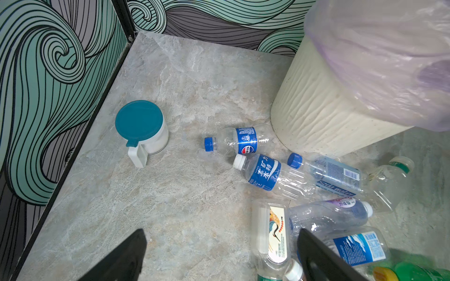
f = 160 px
Q: Which way should the wrist shift in the image, left or right, to go from hovering above the white-capped bottle at <269, 175> to hovering above the green bottle at <406, 271>?
[A] right [B] left
A: [A]
Q: After rotating the image 180 degrees, does the green bottle at <406, 271> appear to the left of the blue-labelled bottle at <250, 139>?
[A] no [B] yes
A: [B]
